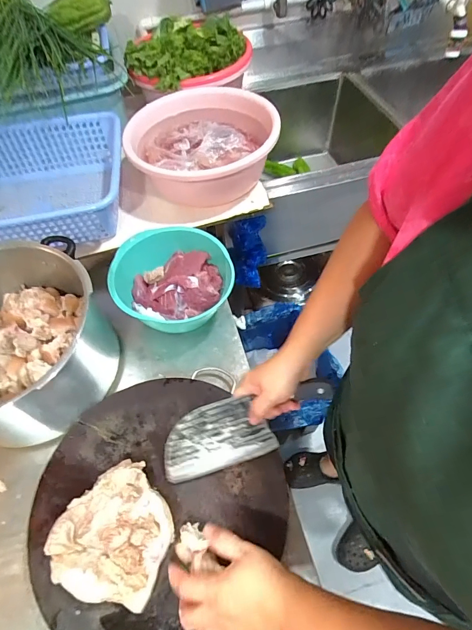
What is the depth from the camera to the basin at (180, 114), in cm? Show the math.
Opposite edges: (122, 136), (279, 136)
Physical span across the line of sight ≈ 34.5 cm
Span in the image = 279 - 122 = 157 px
Focal length ≈ 350 px
Distance = focal length * physical span / span in the image = 350 * 34.5 / 157 = 76.9 cm
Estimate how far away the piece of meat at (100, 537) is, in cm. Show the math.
Opposite edges: (144, 461), (86, 603)
Physical span across the line of sight ≈ 19.1 cm
Span in the image = sqrt((144 - 86)^2 + (603 - 461)^2) = 153 px
Distance = focal length * physical span / span in the image = 350 * 19.1 / 153 = 43.7 cm
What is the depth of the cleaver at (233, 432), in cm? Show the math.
Opposite edges: (164, 454), (332, 396)
Physical span across the line of sight ≈ 25.0 cm
Span in the image = sqrt((332 - 164)^2 + (454 - 396)^2) = 178 px
Distance = focal length * physical span / span in the image = 350 * 25.0 / 178 = 49.2 cm
